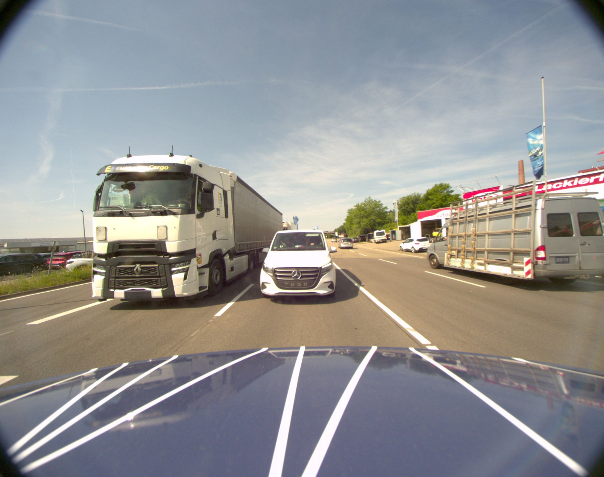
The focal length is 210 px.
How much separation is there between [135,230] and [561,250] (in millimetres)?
9851

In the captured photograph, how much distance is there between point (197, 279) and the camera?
207 inches

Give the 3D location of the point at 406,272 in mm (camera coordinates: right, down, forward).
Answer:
(4794, 1480, 9868)

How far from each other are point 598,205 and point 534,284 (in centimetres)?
216

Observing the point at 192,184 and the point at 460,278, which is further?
the point at 460,278

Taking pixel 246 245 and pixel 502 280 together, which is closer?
pixel 502 280

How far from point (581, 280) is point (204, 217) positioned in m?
8.87

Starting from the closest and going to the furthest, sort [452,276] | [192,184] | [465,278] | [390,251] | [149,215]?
[149,215] → [192,184] → [465,278] → [452,276] → [390,251]

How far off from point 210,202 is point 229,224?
147cm

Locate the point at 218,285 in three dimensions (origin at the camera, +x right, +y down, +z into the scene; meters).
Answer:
(-2.50, 1.31, 6.25)

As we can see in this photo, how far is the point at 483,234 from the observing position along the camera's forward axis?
7.33 metres

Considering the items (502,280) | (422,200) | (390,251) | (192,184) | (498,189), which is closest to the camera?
(192,184)

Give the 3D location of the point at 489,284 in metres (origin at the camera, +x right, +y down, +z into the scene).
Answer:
(6.36, 1.49, 7.25)

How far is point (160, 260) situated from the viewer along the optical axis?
15.3 ft

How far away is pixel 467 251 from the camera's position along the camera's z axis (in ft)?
25.2

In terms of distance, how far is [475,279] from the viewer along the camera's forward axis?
8.03 meters

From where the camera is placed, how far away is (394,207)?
137 feet

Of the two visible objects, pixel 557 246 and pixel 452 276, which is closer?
pixel 557 246

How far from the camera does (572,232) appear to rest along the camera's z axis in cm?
481

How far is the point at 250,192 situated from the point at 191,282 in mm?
5721

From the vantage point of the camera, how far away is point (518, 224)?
5998 mm

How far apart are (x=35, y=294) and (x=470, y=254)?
592 inches

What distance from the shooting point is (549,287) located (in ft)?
16.8
